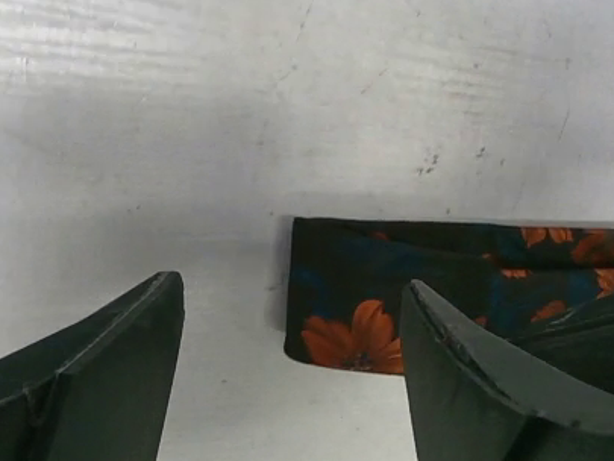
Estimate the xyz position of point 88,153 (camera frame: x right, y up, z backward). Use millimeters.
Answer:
(-71, 25, -194)

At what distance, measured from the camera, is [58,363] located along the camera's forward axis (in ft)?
0.293

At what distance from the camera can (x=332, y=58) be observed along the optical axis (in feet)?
0.718

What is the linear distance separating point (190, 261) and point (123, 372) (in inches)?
4.35

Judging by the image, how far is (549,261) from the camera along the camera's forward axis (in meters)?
0.269

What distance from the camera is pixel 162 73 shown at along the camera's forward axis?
197mm

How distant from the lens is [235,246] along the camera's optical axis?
0.220 m

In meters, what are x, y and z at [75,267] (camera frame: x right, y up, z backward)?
(-0.078, -0.012, -0.200)

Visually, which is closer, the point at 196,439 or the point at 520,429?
the point at 520,429

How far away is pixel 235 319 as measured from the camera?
22.6cm

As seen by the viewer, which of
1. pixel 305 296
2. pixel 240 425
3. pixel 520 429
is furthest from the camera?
pixel 240 425

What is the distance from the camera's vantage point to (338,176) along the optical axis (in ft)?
0.754

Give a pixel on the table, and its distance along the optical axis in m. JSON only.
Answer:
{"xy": [132, 79], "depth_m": 0.194}

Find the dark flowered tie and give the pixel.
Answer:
[373, 291]

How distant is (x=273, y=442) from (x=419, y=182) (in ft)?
0.398

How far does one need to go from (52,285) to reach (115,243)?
0.025 meters

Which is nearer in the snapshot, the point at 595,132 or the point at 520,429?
the point at 520,429

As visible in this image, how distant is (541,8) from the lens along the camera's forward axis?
0.248 m

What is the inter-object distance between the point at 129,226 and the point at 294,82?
0.254 ft
